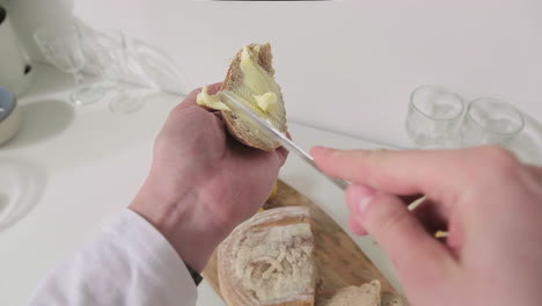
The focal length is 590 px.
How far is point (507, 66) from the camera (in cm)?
59.7
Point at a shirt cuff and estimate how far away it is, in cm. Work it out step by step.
Location: (152, 252)
Endpoints: (117, 216), (196, 297)
Span in the image = √((196 - 117)² + (297 - 216)²) = 113 px
Physical span ≈ 9.7 cm
Depth = focal length × physical span / span in the image = 590 × 9.7 / 113 = 50.6 cm
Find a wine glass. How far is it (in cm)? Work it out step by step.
Location: (116, 70)
Endpoints: (93, 29), (138, 109)
Span in the image = √((138 - 93)² + (109 - 29)²) = 92 px
Physical span ≈ 13.0 cm
Depth = focal length × physical span / span in the image = 590 × 13.0 / 92 = 83.4 cm
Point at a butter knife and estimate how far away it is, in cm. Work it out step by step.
Location: (278, 136)
Endpoints: (220, 93), (345, 188)
Span in the image = √((345 - 220)² + (188 - 93)²) = 157 px
Physical span ≈ 13.7 cm
Depth = focal length × physical span / span in the image = 590 × 13.7 / 157 = 51.5 cm
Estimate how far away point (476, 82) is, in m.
0.63
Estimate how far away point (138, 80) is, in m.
0.84
